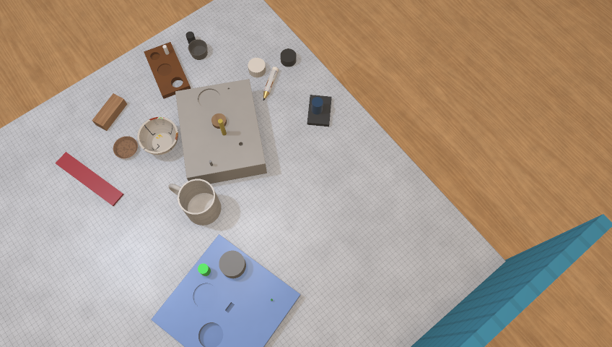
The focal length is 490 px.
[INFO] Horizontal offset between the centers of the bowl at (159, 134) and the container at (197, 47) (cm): 24.5
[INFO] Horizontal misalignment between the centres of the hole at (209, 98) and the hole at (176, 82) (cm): 10.9
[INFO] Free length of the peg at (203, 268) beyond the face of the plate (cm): 3.0
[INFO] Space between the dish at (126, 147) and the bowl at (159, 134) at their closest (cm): 1.9
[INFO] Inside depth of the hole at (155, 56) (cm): 0.9
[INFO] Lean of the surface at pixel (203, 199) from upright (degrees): 90
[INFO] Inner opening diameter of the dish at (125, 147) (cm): 5.1
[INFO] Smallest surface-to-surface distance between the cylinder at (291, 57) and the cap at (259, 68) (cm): 3.9
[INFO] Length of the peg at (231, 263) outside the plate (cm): 2.9
